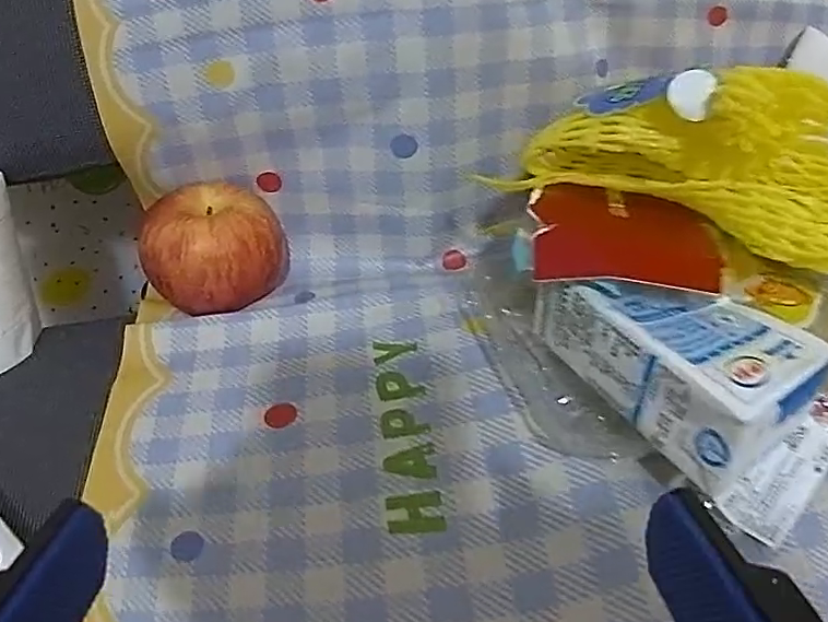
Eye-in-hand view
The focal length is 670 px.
Q1. Direction check: does moving the red apple to the blue-white milk carton seen at (687, 373) mean going left or right in the image?
A. right
B. left
A1. A. right

Q2. Tell me: right or left, which way does the red packet have to move to be centred across the width of the photo?
A. right
B. left
A2. B. left

Q3. width of the red apple more than 5 cm?
A. Yes
B. No
A3. A. Yes

Q4. In image coordinates, is the red packet located right or left of the paper slip?
A. left
B. right
A4. A. left

Q5. Would getting the red apple to the paper slip involve moving it closer to the camera or farther from the camera?
A. closer
B. farther
A5. A. closer

Q6. Up or down in the image: which way must the blue-white milk carton seen at (687, 373) move to reach the red apple?
A. down
B. up
A6. B. up

Q7. with the red packet as reference, is the paper slip up or down in the image
A. down
B. up
A7. A. down

Q8. Is the blue-white milk carton seen at (687, 373) farther from or closer to the camera than the red apple? State which.
A. farther
B. closer
A8. B. closer

